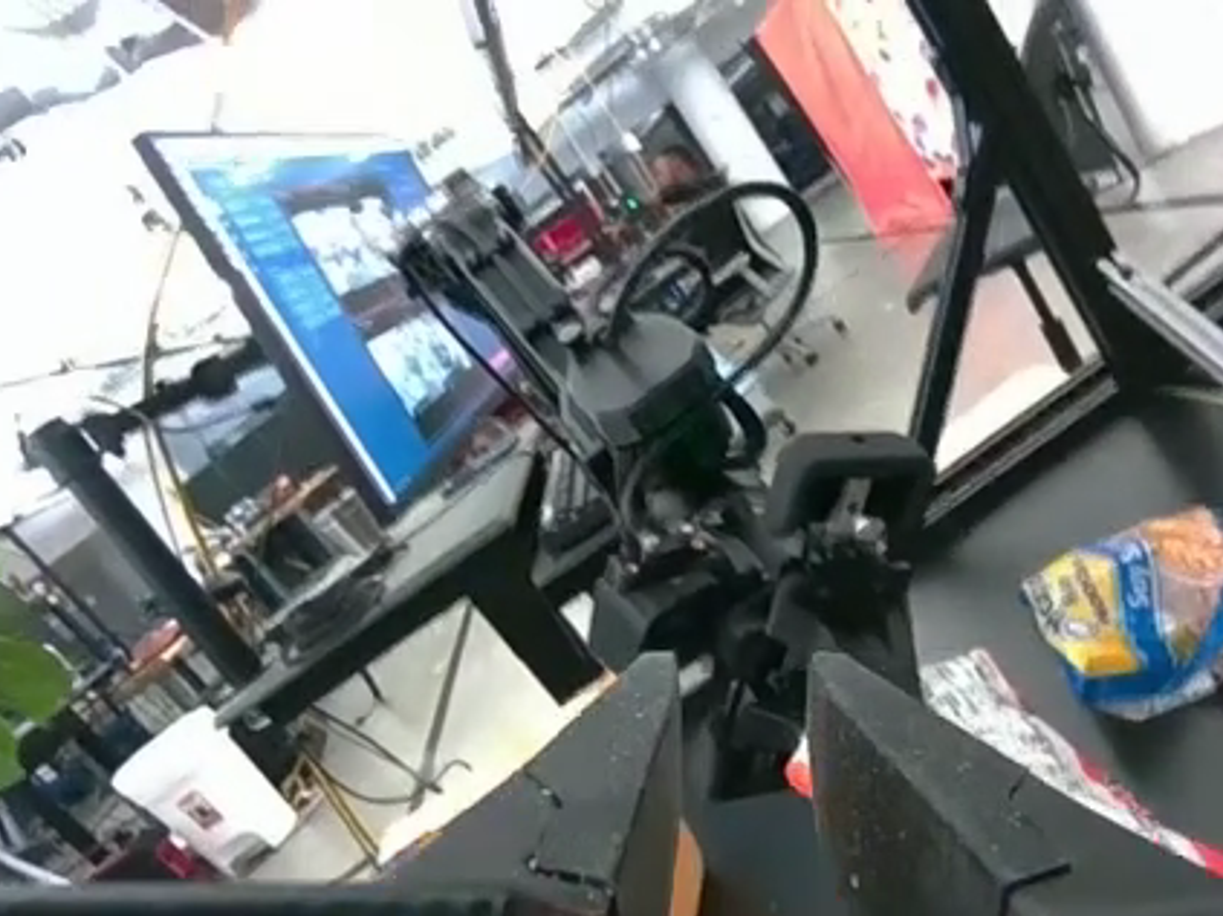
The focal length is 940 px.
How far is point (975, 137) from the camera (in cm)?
63.9
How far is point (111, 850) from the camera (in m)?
3.689
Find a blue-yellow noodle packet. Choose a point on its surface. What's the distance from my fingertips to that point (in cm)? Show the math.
Where the fingertips would meet: at (745, 693), depth ≈ 11.0 cm
Blue-yellow noodle packet: at (1149, 602), depth ≈ 45.0 cm
Ahead = object depth − fingertip depth = 45.0 − 11.0 = 34.0 cm
Right of the fingertips ≈ 22.7 cm
Down from the fingertips ≈ 1.6 cm
Straight-line distance = √(ahead² + right² + down²) = √(34.0² + 22.7² + 1.6²) = 40.9 cm
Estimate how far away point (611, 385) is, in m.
0.422
